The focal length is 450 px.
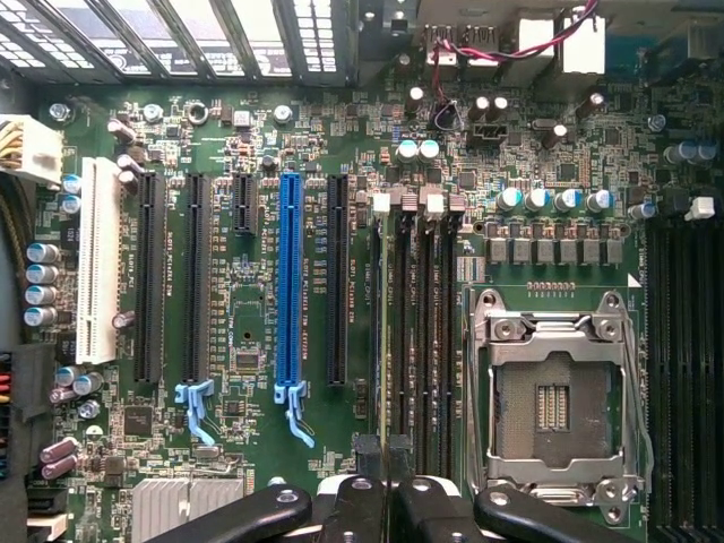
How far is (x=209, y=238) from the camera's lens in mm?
198

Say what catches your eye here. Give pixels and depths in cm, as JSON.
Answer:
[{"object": "empty processor socket", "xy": [553, 395], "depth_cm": 19.6}]

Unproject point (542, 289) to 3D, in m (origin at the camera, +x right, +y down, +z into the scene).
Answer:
(0.082, 0.006, 0.200)

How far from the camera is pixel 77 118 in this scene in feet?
0.655

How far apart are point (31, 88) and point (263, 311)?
0.145 meters

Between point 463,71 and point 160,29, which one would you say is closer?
point 160,29

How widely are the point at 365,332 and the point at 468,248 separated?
0.060 metres

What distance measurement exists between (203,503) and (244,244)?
0.368ft

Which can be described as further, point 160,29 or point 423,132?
point 423,132

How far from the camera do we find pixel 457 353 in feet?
0.648

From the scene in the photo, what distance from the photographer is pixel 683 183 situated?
204mm

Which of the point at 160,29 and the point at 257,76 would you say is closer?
the point at 160,29

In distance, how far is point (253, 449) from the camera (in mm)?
196

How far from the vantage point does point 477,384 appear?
0.195 meters

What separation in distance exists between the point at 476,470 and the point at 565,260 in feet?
0.328

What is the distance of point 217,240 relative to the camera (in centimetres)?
19.9

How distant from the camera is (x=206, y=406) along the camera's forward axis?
196mm

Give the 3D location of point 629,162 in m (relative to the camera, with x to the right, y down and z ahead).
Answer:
(0.124, -0.053, 0.204)
